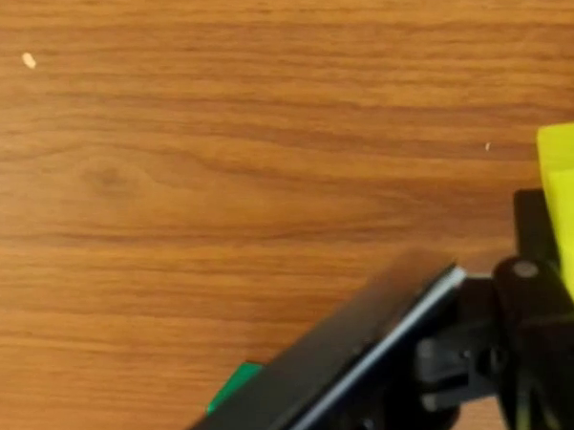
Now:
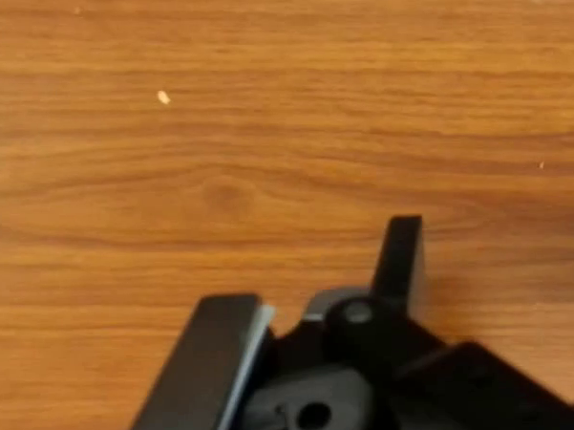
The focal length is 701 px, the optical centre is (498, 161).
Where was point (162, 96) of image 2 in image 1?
[28, 59]
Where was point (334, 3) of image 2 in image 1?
out of view
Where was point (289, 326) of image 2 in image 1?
[190, 342]
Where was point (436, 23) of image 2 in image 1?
out of view
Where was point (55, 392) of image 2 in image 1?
out of view
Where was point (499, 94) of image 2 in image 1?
[429, 52]
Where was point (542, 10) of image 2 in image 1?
out of view
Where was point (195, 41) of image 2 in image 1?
out of view
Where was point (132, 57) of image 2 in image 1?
out of view
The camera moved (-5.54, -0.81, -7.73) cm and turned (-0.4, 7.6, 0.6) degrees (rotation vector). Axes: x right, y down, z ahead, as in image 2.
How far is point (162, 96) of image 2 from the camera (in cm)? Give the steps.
In image 1: (28, 59)
Lens distortion: small
Without the rotation = (28, 59) rotated by (0.4, -7.6, -0.6) degrees = (-123, 49)
Disparity in x = -123 − 162 = -285 px
Pixels from centre = -123 − 498 = -621 px
Depth = (focal length × move right − pixels from centre × move ahead) ÷ disparity = (701 × (-5.54) − (-621) × (-7.73)) ÷ (-285) = (-3883.54 − 4800.33) ÷ (-285) = -8683.87 ÷ (-285) = 30.5 cm
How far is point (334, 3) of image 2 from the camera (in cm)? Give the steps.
In image 1: out of view, so can't triangulate
Depth ≈ 29.8 cm
